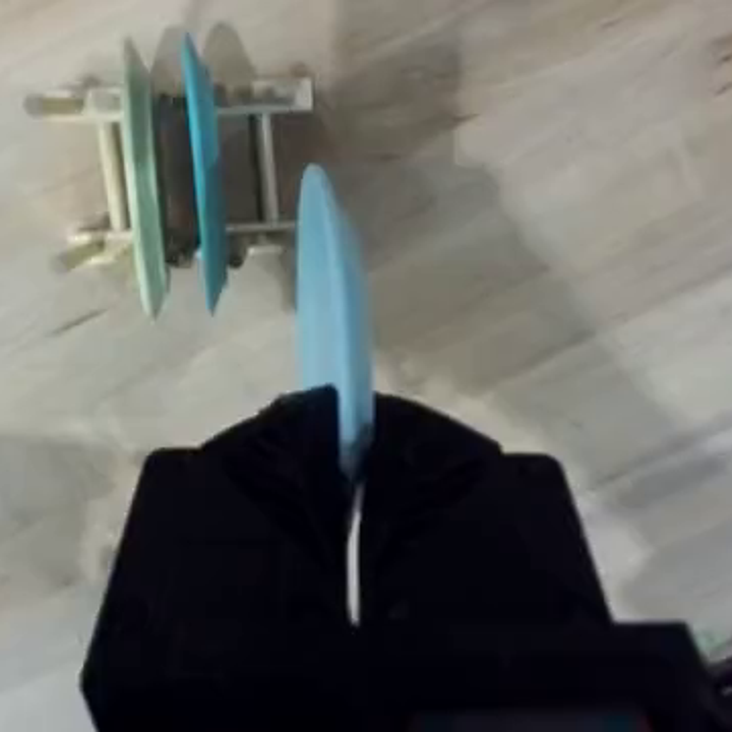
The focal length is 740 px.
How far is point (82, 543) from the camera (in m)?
0.438
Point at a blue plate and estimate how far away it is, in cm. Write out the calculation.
Pixel: (202, 110)
Opposite edges: (195, 51), (218, 300)
Size in the image = √((218 - 195)² + (300 - 51)²) = 250 px
Physical size ≈ 9.5 cm
Depth = focal length · physical size / size in the image = 740 · 9.5 / 250 = 28.1 cm
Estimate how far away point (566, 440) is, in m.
0.431
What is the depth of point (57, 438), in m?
0.418
